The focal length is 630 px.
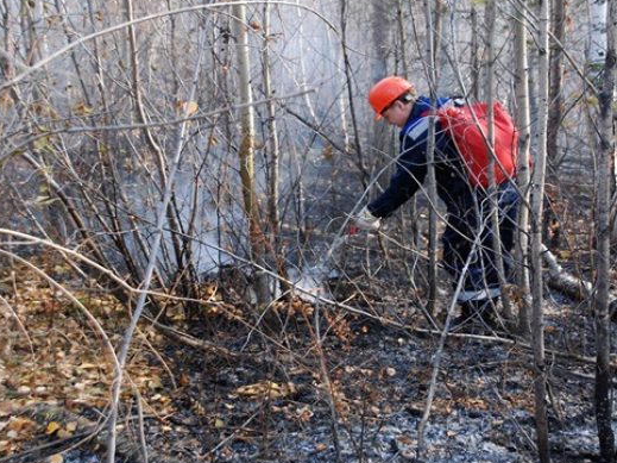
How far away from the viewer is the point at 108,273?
1.70 meters

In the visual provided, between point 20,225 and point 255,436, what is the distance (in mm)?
2572

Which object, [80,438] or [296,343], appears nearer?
[80,438]

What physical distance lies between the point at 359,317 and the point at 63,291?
2.72 metres

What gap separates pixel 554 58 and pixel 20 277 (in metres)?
4.36

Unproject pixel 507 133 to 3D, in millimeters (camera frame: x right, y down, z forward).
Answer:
(1161, -570, 3593)

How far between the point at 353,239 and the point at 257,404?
106 inches

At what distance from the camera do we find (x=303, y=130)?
6.00 m

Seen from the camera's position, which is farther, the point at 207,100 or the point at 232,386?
the point at 207,100

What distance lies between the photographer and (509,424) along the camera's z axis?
2.83 metres

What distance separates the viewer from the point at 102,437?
2.79 metres

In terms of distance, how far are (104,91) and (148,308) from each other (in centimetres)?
135

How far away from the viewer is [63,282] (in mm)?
4862

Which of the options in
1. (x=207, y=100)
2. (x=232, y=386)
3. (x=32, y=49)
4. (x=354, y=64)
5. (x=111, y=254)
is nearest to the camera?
(x=32, y=49)

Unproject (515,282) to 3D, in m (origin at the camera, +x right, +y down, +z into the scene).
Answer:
(1.42, 0.35, 4.22)

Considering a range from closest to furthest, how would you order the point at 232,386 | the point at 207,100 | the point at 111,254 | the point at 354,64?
the point at 232,386 → the point at 207,100 → the point at 111,254 → the point at 354,64

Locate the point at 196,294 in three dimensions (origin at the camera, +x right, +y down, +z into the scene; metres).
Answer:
(-0.69, 0.39, 3.95)

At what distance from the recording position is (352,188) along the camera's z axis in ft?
28.7

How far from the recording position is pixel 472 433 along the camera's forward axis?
282 centimetres

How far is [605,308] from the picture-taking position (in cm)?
205

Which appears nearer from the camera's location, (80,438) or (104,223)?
(80,438)

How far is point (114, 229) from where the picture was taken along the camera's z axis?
3.90 m

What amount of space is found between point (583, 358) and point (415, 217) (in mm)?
1523
